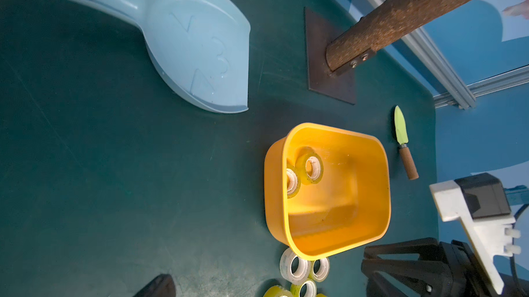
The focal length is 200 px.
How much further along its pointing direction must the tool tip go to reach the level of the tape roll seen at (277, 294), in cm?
9.9 cm
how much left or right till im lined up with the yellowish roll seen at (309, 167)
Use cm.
6.4 cm right
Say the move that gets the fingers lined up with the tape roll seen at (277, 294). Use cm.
0.9 cm right, then 18.0 cm down
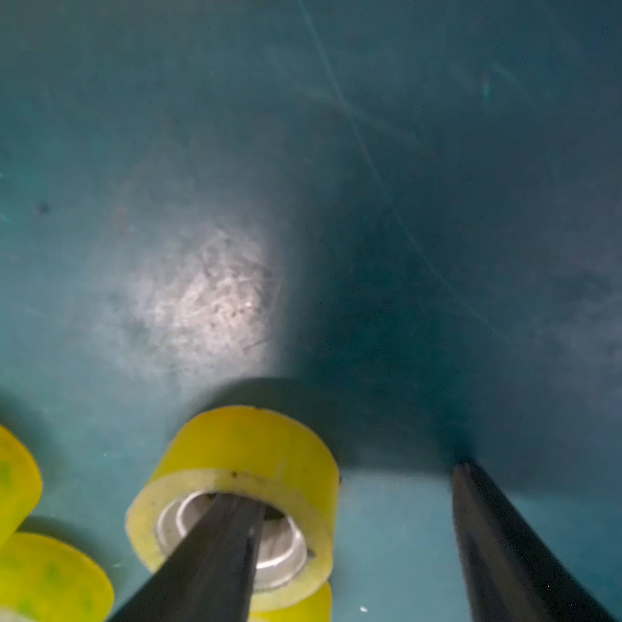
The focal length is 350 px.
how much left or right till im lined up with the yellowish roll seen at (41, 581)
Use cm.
9.0 cm left
